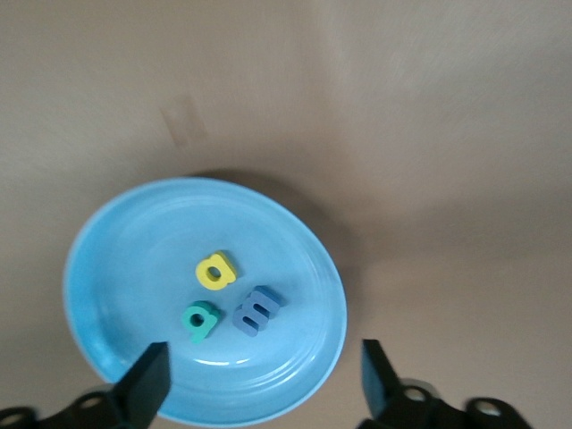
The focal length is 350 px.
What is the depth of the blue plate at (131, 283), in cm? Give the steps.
True size ≈ 19.6 cm
Opposite edges: (86, 223), (325, 378)
Size in the image = √((325 - 86)² + (378 - 223)²) = 285 px
Depth = focal length · true size / size in the image = 350 · 19.6 / 285 = 24.1 cm
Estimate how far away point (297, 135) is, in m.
0.221
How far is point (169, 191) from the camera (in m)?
0.220
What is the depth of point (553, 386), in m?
0.269
